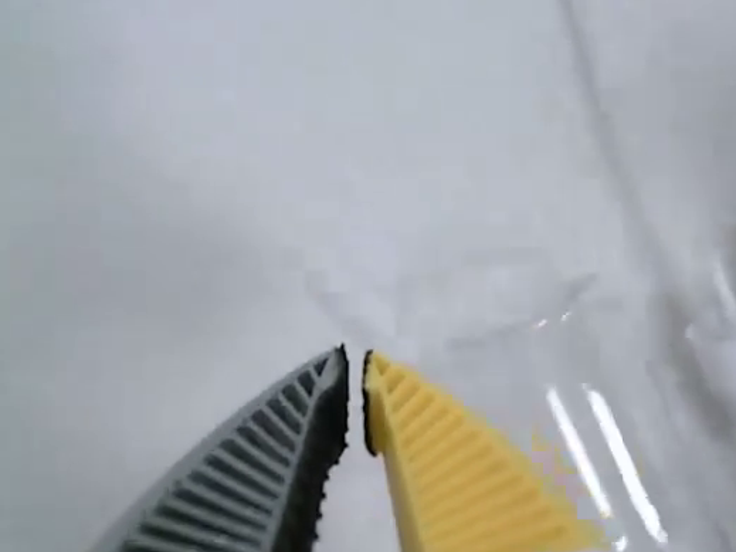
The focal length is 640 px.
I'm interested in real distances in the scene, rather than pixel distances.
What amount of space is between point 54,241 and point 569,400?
0.602 ft

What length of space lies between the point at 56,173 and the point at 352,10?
0.387 feet

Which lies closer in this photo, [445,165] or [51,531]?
[445,165]

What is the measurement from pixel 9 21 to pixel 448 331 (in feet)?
0.619

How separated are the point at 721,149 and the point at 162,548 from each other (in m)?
0.180

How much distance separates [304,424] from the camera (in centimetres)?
10.8

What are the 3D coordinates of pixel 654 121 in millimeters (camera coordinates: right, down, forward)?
(86, -46, 188)

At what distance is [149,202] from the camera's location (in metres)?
0.224

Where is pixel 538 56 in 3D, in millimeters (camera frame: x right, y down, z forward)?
(52, -68, 195)

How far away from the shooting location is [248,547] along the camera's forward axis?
8.4 cm

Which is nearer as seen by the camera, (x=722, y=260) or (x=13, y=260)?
(x=722, y=260)

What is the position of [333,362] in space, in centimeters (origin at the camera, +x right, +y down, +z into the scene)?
(-0.7, 1.7, 12.7)

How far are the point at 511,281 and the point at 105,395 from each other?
5.72 inches

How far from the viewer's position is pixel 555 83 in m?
0.194

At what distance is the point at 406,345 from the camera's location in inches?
8.16

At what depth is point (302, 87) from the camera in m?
0.211

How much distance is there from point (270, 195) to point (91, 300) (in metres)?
0.075

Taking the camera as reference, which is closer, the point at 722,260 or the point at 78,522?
the point at 722,260

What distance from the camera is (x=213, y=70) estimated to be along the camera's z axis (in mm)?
217

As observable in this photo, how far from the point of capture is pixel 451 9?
0.199 meters

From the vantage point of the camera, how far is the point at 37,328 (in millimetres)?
234
